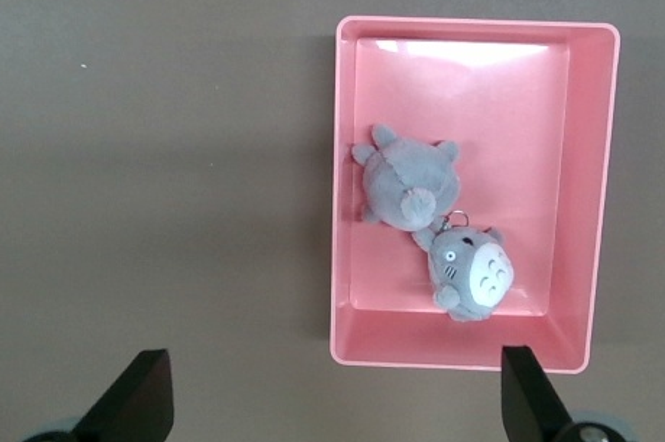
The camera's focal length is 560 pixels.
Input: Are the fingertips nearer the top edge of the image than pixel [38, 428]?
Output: yep
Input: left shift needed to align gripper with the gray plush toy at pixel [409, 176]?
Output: nope
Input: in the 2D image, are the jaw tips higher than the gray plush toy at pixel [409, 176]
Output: nope
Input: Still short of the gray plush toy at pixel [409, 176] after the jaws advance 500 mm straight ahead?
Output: nope
